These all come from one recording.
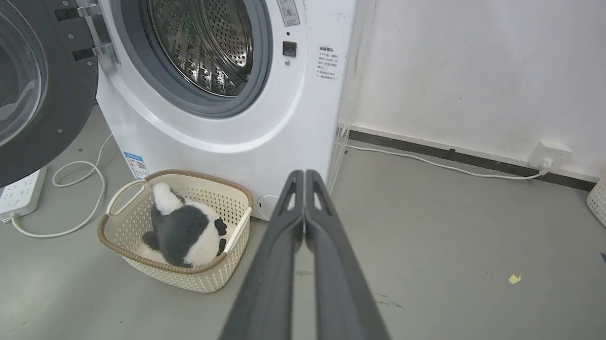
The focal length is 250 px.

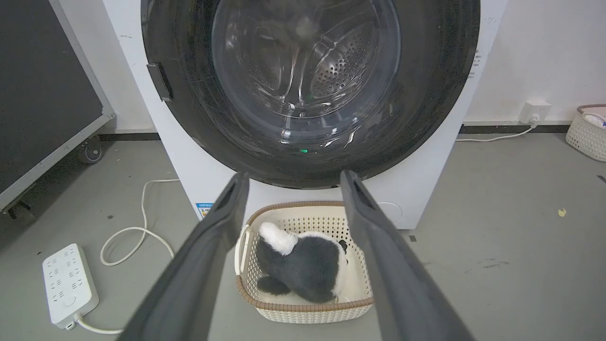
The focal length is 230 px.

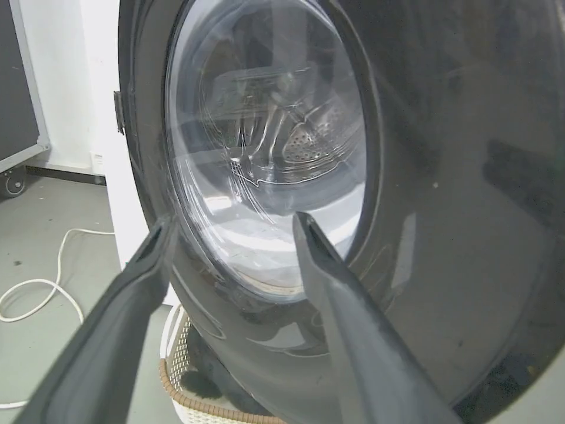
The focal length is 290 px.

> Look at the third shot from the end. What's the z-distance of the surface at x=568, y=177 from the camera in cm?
88.3
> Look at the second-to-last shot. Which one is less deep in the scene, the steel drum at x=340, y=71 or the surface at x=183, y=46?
surface at x=183, y=46
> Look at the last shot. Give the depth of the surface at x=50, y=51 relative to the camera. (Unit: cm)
85.3
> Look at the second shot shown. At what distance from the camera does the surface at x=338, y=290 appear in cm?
47.6
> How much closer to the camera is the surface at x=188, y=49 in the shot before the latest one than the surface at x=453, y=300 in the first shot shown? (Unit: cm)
22.6
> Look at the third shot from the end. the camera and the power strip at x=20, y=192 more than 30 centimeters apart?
yes
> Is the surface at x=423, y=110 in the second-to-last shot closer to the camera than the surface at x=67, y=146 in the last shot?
yes
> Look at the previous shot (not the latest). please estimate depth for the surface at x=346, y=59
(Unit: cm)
40.9
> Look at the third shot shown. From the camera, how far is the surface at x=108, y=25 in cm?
35.6
